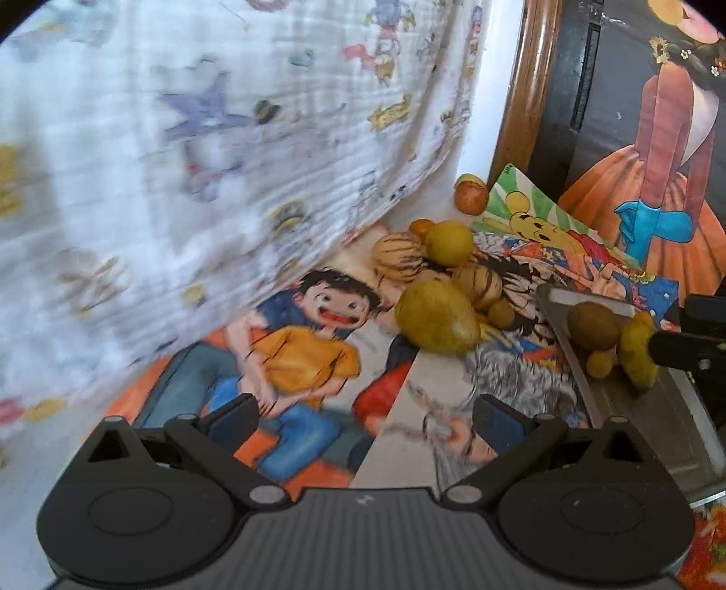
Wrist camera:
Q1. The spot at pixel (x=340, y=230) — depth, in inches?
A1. 11.5 inches

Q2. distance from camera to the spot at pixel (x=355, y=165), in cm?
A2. 25.5 centimeters

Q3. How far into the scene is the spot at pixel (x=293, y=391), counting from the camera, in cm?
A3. 21.7 centimeters

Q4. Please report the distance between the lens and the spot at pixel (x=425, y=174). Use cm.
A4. 42.0 centimeters

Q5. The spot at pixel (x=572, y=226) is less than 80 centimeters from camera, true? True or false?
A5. true

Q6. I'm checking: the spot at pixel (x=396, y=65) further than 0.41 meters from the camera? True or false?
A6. false

